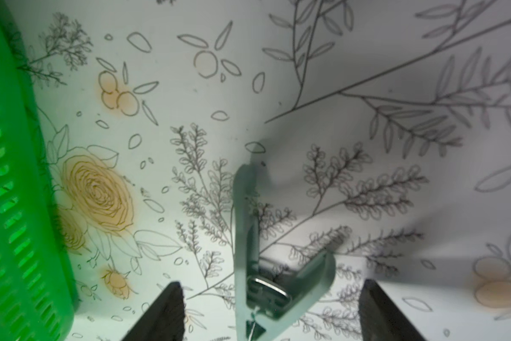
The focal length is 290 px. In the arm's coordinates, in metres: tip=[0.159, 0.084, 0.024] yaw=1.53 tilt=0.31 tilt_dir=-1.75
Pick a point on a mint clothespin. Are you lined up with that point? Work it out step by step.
Mint clothespin: pixel (271, 304)
Where the gripper would land: (284, 255)
Offset right in the picture ≈ -0.003 m
Offset up in the picture ≈ -0.020 m
Picture right, in the arm's axes = (cos(yaw), sin(yaw)) = (cos(1.53), sin(1.53)) = (0.041, 0.999)
Picture up, in the arm's axes = (-sin(yaw), cos(yaw)) = (-0.999, 0.041)
Move = offset right × picture right + offset up × picture up = -0.003 × (0.041, 0.999) + (-0.020) × (-0.999, 0.041) = (0.020, -0.004) m
Target = tip + move = (0.159, 0.084) + (0.020, -0.004) = (0.179, 0.080) m
Length of the move = √(0.020² + (-0.004)²) = 0.02040 m
Lined up (within 0.02 m)? 0.02040 ≥ 0.02, so no
